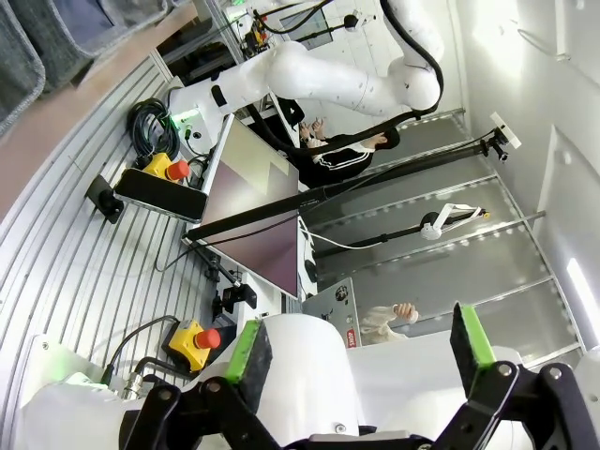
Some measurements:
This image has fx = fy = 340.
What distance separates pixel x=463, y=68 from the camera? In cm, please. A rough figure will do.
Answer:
317 centimetres
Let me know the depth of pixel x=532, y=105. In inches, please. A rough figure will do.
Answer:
81 inches
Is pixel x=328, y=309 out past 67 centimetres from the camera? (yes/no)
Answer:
Yes
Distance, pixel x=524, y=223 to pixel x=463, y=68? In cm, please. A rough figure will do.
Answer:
183 centimetres
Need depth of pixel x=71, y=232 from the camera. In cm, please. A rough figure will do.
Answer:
47 centimetres
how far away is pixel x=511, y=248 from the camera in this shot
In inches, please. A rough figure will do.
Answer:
101 inches
